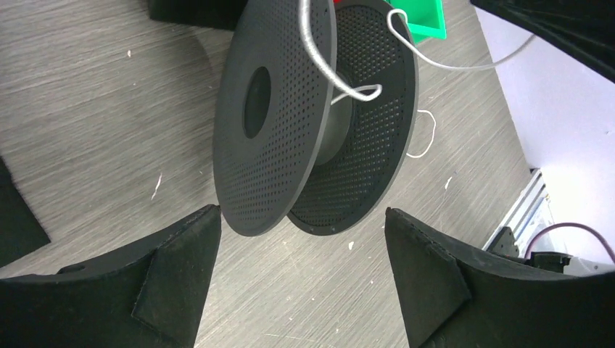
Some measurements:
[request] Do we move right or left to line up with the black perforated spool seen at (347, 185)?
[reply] right
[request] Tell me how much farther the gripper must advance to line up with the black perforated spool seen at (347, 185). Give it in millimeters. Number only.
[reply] 63
